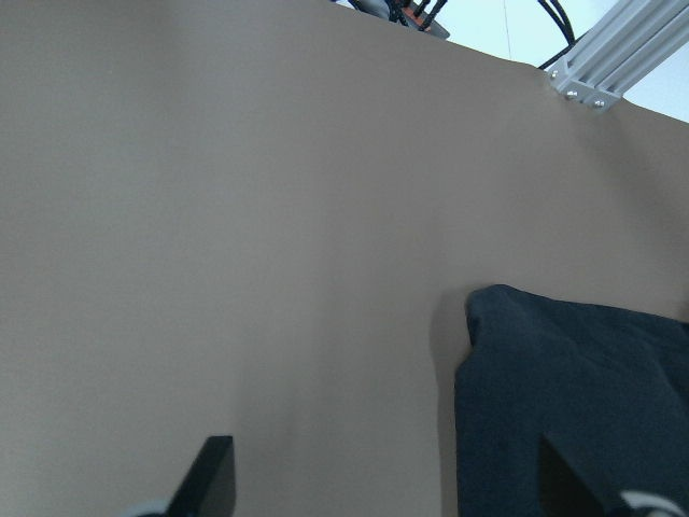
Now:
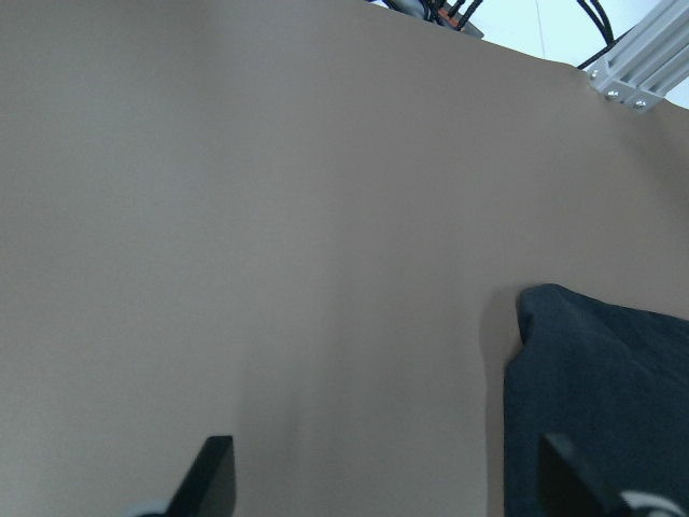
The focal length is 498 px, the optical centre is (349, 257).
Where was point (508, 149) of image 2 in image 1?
[469, 148]
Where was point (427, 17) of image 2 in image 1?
[391, 17]
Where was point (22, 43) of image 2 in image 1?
out of view
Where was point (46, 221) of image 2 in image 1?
[1, 225]
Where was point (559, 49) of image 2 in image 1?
[522, 49]
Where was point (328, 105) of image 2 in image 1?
[290, 106]
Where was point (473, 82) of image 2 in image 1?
[435, 82]
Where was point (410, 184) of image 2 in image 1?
[372, 184]
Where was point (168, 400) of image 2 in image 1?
[126, 402]
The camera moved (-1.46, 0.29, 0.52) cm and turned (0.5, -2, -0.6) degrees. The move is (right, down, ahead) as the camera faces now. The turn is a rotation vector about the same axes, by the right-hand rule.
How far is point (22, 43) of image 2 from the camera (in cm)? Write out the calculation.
In image 1: out of view, so can't triangulate
Depth ≈ 31.2 cm
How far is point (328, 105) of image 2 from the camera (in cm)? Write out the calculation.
In image 1: (290, 106)
Lens distortion: small
Without the rotation = (290, 106) rotated by (-0.5, 2, 0.6) degrees = (309, 111)
Shift in x = 309 − 328 = -19 px
Pixels from centre = 309 − 349 = -40 px
Depth = (focal length × move right − pixels from centre × move ahead) / shift = (498 × (-1.46) − (-40) × 0.52) / (-19) = (-727.08 − (-20.8)) / (-19) = -706.28 / (-19) = 37.2 cm
